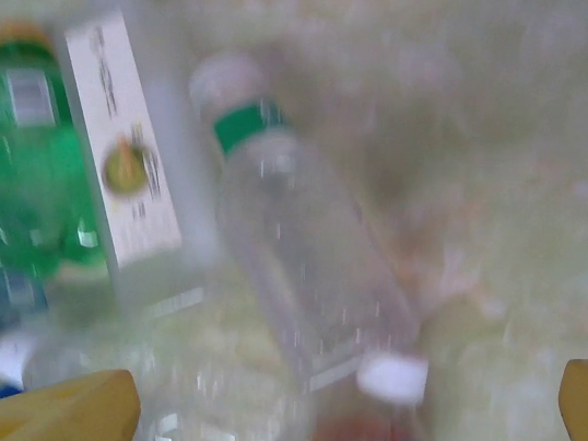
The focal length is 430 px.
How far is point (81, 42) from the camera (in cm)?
21.2
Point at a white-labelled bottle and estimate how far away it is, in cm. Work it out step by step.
Location: (124, 153)
Edge pixels: (82, 147), (198, 119)
Span in pixels = √((198 − 82)² + (147 − 119)²) = 119 px
Actual span ≈ 5.6 cm
Distance from the camera = focal length × actual span ÷ span in pixels = 430 × 5.6 ÷ 119 = 20.2 cm
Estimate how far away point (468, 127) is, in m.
0.230
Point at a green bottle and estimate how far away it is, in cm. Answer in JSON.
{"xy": [36, 164], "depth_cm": 21.3}
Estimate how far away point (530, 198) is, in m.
0.219
